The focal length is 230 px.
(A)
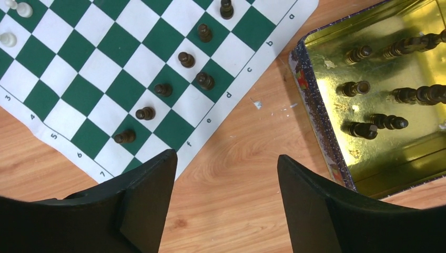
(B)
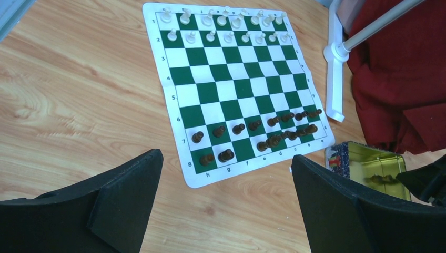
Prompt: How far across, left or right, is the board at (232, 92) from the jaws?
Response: 0.6 cm to the right

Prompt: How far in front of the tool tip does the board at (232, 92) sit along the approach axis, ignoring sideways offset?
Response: 23.9 cm

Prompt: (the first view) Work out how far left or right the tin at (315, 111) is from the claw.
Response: 9.0 cm to the right

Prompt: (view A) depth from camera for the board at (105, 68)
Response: 26.5 cm

